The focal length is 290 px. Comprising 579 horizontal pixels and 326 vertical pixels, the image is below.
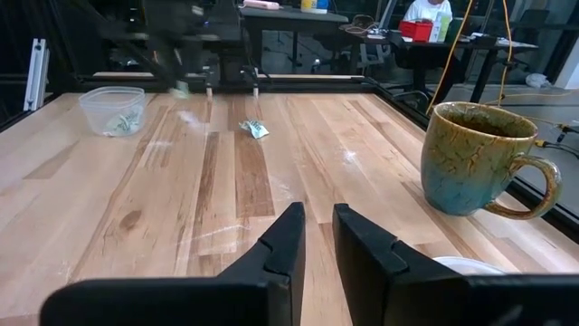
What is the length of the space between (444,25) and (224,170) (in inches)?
101.18

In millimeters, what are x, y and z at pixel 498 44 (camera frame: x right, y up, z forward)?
(1732, 1019, 2464)

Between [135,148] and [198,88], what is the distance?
0.957 ft

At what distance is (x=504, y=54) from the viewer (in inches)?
115.96

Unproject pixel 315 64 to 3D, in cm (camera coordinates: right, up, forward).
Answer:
(24.1, 111.7, 327.0)

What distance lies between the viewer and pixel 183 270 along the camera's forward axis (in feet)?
0.838

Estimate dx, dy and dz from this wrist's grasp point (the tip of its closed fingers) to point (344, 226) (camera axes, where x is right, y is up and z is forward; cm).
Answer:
(0.4, 0.0, -2.2)

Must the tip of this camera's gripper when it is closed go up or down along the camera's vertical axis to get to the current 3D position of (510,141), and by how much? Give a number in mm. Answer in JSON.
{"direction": "up", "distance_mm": 40}

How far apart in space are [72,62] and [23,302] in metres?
0.601

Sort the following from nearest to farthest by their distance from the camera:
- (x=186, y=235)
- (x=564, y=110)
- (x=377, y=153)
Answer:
1. (x=186, y=235)
2. (x=377, y=153)
3. (x=564, y=110)

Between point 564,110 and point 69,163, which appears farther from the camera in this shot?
point 564,110

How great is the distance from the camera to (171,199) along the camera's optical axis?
0.341 meters

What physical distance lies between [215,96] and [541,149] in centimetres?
289.0

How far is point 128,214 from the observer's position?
1.034 ft

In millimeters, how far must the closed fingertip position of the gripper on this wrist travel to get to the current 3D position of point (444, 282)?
68

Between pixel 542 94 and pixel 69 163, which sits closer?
pixel 69 163

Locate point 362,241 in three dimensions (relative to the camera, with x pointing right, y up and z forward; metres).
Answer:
(0.017, -0.019, 0.075)

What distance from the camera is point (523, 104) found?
348.4cm

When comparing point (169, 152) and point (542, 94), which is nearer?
point (169, 152)

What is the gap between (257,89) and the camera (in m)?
0.685

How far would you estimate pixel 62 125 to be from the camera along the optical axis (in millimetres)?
493

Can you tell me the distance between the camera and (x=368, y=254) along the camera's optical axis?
2.73 inches

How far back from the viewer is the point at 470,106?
354 millimetres

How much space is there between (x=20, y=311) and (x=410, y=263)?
284mm

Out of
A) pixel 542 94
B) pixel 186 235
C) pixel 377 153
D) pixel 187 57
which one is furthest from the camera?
pixel 542 94

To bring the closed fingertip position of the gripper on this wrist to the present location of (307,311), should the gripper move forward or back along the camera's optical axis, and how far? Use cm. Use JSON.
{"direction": "forward", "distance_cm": 11.7}

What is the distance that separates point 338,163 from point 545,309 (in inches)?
15.88
